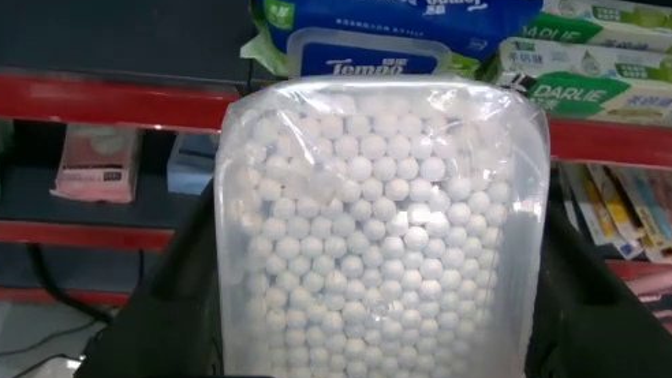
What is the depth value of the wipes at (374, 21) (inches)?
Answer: About 11.3 inches
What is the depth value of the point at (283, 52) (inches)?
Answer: About 12.7 inches
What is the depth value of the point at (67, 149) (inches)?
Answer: About 28.1 inches
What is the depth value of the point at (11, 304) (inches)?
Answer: About 45.4 inches
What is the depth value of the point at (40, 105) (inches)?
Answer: About 14.2 inches
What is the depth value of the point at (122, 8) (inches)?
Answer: About 15.0 inches
